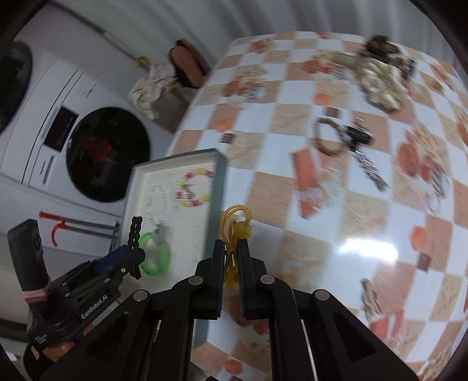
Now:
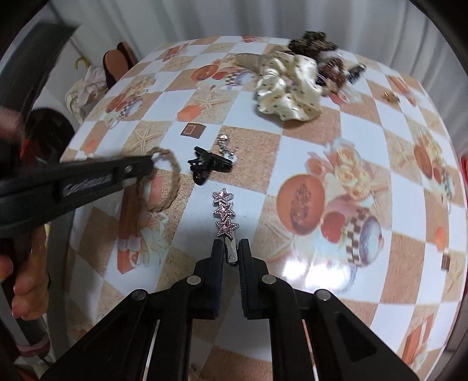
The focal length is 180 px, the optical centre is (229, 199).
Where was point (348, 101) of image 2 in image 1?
[414, 92]
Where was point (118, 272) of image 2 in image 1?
[300, 219]
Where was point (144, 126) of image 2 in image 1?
[283, 107]
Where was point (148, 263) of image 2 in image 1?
[332, 206]
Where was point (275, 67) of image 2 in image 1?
[372, 70]
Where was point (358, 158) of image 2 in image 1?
[428, 132]
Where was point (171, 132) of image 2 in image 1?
[316, 113]
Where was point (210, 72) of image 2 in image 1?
[316, 67]
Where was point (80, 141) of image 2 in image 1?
[202, 122]
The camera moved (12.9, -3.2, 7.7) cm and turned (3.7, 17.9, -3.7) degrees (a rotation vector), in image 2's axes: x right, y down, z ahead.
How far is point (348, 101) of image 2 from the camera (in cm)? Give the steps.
Match in image 1: (414, 92)
Lens distortion: too large to triangulate
Depth ~ 17.3 cm
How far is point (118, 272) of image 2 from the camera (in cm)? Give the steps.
Match in image 1: (300, 219)
Lens distortion: too large to triangulate
Depth ~ 14.5 cm
